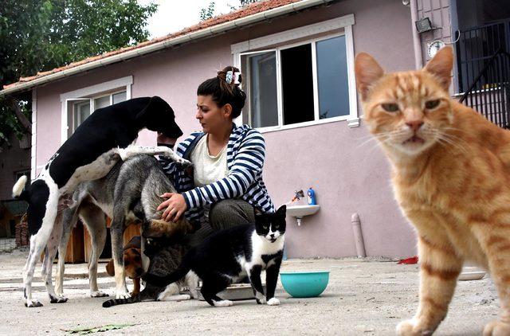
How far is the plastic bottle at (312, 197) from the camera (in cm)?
865.6
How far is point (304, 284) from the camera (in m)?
3.672
